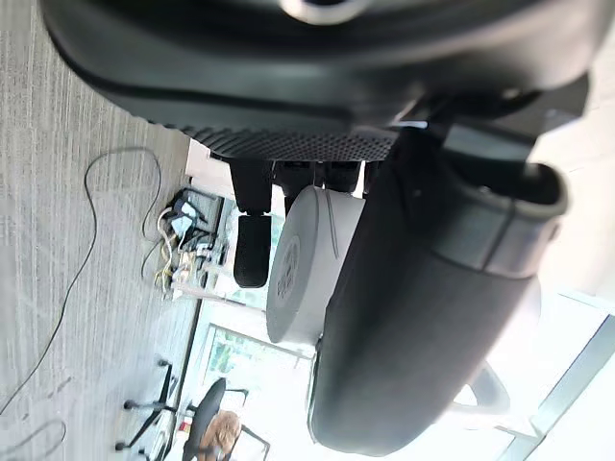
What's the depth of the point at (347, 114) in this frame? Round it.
Close to 5 cm.
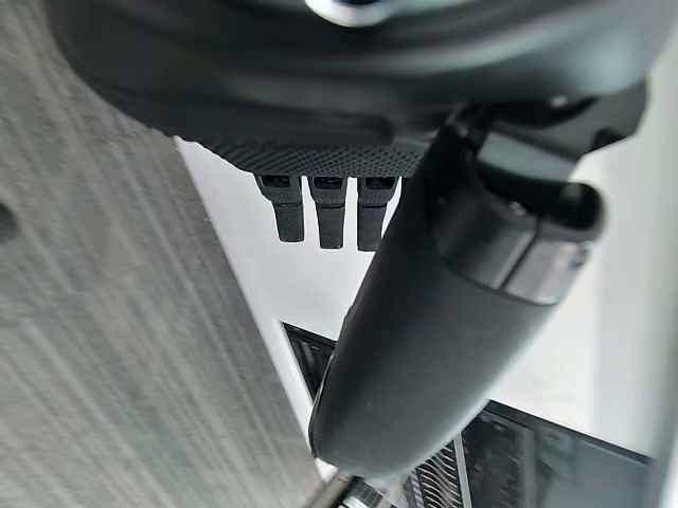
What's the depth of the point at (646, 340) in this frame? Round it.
Close to 23 cm.
